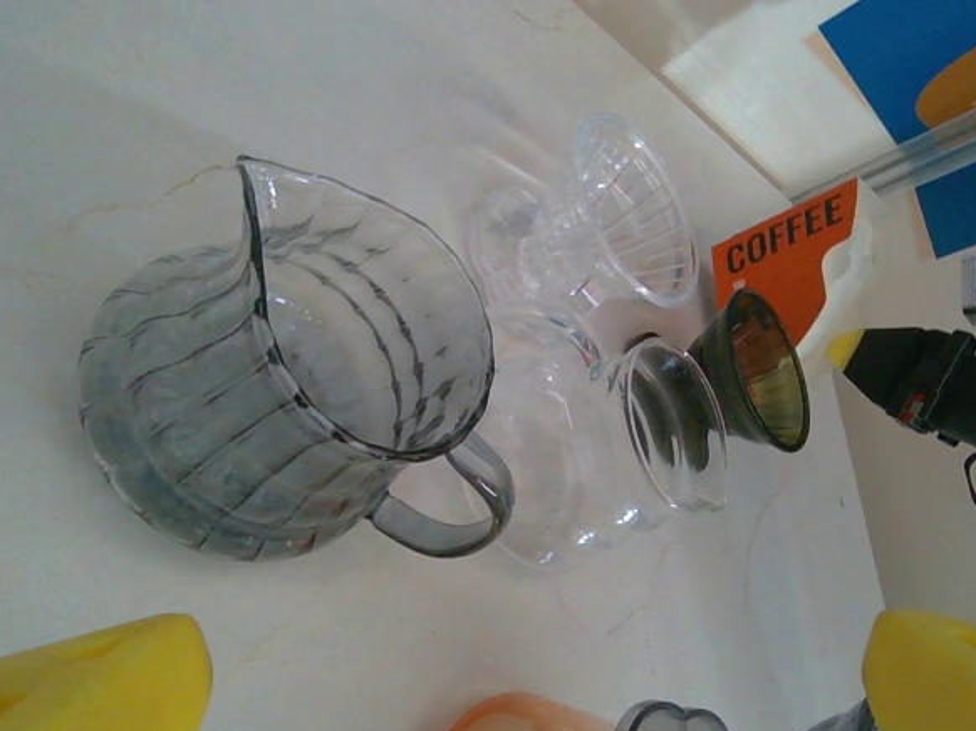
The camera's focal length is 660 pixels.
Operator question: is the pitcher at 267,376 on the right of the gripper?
No

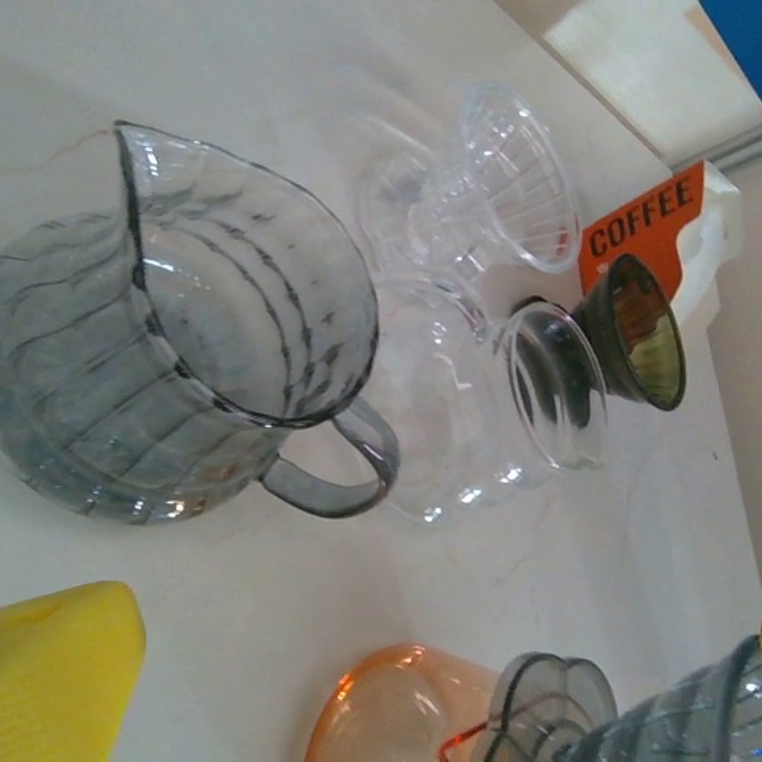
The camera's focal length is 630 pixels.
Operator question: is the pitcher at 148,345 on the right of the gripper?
No

